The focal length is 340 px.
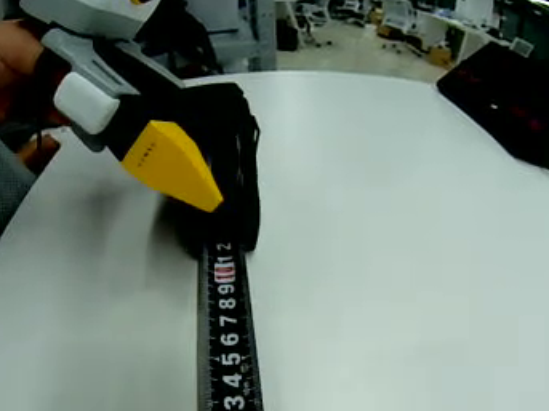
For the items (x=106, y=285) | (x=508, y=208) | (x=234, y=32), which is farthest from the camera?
(x=234, y=32)

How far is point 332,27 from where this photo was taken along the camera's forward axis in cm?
416.1

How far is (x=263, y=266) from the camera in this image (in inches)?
7.30

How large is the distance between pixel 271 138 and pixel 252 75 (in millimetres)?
222

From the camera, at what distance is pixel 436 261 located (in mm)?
193

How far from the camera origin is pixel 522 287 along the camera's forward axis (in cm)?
18.0

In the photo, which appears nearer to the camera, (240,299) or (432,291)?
(240,299)

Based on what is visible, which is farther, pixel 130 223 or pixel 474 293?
pixel 130 223

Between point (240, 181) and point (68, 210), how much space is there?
0.146 metres

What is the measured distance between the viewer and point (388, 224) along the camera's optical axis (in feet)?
0.708

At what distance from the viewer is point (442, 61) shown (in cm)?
339.1

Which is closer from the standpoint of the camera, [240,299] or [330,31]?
[240,299]

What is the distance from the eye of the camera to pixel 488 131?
374mm

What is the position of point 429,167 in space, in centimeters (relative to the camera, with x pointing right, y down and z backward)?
(13.7, -4.0, -27.9)

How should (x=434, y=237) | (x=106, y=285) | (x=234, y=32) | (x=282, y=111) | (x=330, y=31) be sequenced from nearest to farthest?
(x=106, y=285), (x=434, y=237), (x=282, y=111), (x=234, y=32), (x=330, y=31)

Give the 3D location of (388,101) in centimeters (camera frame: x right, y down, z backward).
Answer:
(14.1, -13.5, -39.5)

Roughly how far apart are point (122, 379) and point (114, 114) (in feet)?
0.418

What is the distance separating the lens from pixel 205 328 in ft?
0.446

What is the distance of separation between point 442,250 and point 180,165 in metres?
0.165

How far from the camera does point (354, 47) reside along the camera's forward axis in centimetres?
349.7

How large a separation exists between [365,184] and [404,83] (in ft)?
1.020

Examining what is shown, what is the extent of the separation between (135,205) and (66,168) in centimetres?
11.5

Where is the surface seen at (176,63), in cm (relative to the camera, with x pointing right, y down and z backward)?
(-27.0, -43.6, -91.7)
